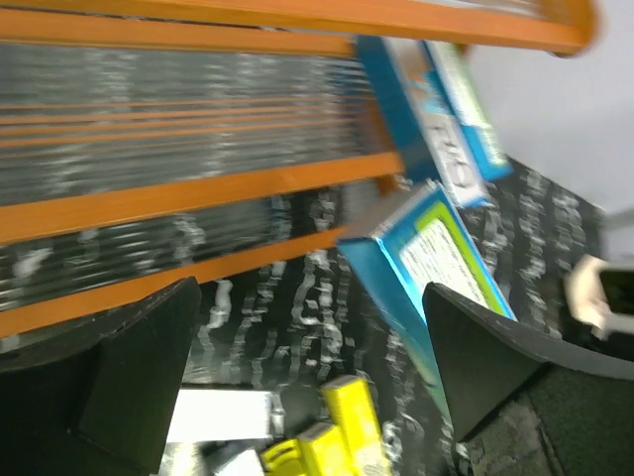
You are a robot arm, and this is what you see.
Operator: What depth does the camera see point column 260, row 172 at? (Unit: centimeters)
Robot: 30 centimeters
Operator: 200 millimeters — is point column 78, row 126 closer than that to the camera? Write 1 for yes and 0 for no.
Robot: 0
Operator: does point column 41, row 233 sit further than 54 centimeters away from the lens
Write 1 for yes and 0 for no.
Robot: 0
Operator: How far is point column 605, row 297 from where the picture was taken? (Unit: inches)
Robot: 12 inches
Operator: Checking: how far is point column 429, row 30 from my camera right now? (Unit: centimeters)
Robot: 21 centimeters
